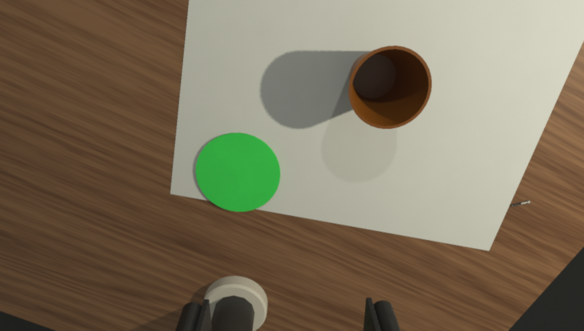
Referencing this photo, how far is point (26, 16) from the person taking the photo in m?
0.420

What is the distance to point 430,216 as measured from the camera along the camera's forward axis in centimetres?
50.6

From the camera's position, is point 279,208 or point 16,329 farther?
point 16,329

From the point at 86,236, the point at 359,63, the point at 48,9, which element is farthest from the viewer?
the point at 86,236

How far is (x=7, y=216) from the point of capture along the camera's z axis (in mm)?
508

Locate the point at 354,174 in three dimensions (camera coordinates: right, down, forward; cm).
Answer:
(7.8, 1.2, 48.6)

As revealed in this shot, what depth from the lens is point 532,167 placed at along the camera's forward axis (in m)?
0.482

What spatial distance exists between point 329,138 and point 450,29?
176 mm

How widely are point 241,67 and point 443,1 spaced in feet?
0.747

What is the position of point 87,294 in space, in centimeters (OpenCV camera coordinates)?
(-29.0, 18.2, 55.3)

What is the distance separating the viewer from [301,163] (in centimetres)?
48.0

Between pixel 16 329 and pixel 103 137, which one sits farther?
pixel 16 329

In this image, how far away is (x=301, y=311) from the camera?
1.849 ft

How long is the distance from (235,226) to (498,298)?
0.386 m

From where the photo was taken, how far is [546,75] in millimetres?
441

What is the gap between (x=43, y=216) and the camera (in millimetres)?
508

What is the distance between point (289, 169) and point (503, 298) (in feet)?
1.187
